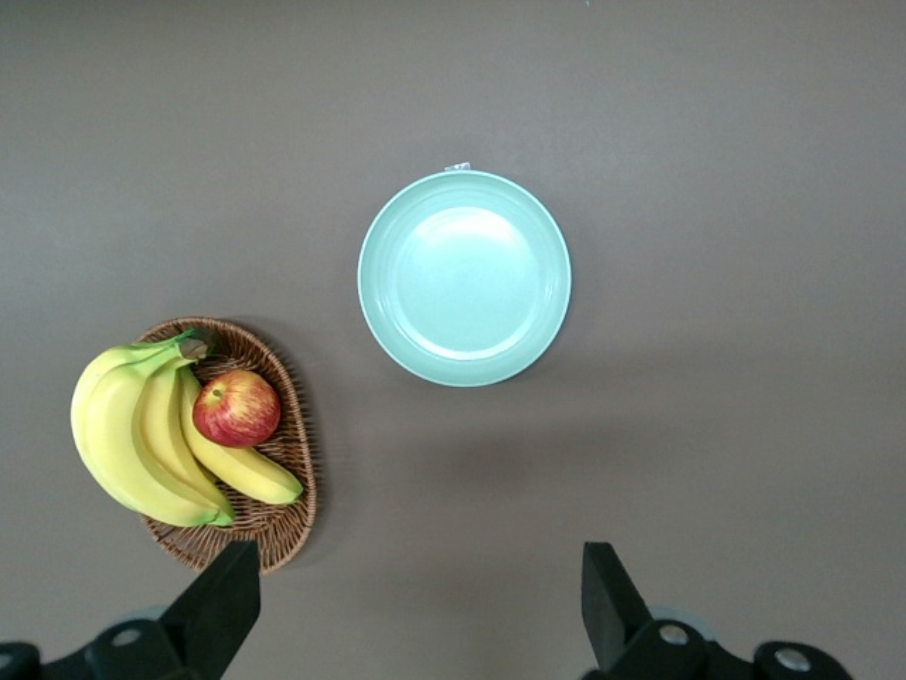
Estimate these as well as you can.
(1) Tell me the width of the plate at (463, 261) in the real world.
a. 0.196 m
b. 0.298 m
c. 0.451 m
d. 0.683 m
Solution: a. 0.196 m
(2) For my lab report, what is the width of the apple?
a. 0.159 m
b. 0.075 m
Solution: b. 0.075 m
